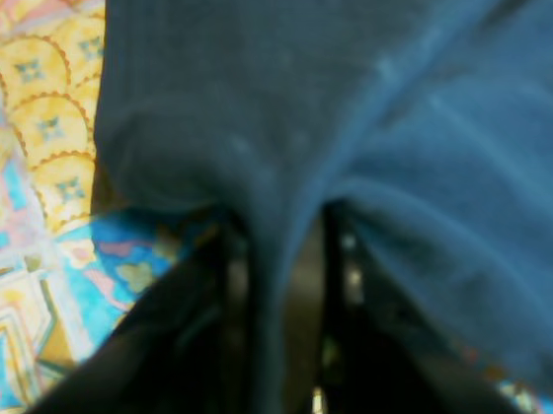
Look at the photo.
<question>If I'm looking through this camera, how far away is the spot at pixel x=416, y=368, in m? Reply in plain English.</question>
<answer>The spot at pixel x=416, y=368 sits 0.072m from the camera.</answer>
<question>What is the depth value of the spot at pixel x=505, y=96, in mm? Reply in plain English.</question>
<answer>Looking through the camera, the spot at pixel x=505, y=96 is about 215mm away.</answer>
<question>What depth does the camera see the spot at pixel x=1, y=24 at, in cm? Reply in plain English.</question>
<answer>Relative to the camera, the spot at pixel x=1, y=24 sits at a depth of 24.8cm.</answer>
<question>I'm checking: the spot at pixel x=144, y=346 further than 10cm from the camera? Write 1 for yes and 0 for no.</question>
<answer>0</answer>
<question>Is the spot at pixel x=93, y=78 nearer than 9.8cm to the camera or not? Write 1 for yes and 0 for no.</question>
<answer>0</answer>
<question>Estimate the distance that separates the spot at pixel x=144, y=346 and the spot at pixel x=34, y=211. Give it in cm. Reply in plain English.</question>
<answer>In the real scene, the spot at pixel x=144, y=346 and the spot at pixel x=34, y=211 are separated by 17.4cm, point to point.</answer>
